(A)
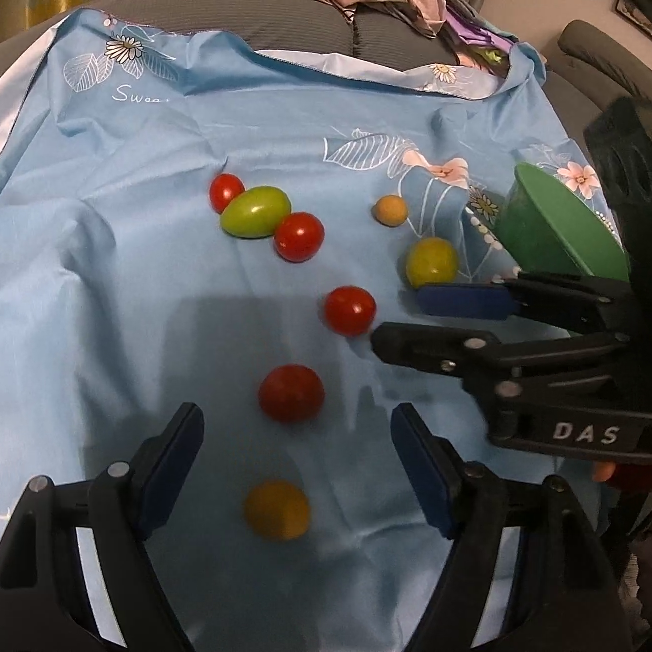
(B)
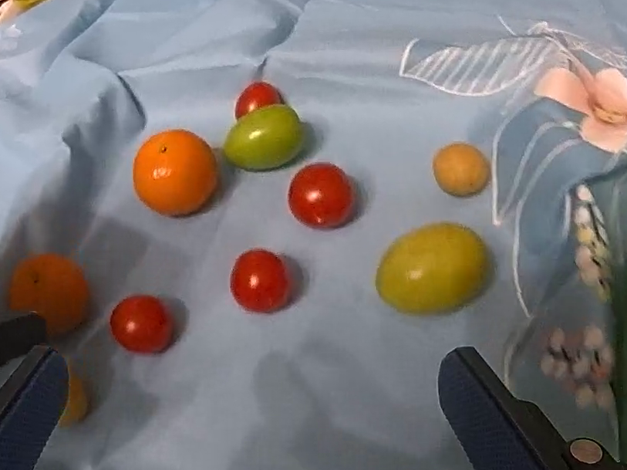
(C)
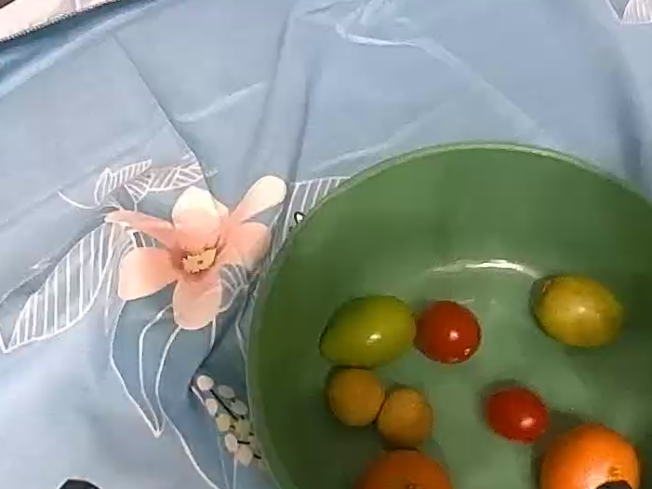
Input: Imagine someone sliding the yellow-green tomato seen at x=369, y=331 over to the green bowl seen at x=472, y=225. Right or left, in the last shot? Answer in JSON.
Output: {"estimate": "right"}
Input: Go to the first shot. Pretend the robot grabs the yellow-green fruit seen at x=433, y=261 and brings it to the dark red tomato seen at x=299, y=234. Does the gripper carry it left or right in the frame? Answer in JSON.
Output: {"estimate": "left"}
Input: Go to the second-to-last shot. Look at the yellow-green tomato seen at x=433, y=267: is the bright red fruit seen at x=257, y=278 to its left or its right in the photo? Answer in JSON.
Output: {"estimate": "left"}
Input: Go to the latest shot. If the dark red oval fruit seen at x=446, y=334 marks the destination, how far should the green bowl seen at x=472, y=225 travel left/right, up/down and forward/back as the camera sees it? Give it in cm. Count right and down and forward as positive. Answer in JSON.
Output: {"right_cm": -1.6, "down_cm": 5.4, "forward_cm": -1.1}
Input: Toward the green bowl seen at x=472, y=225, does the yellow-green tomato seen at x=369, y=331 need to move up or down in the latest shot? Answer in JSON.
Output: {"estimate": "up"}
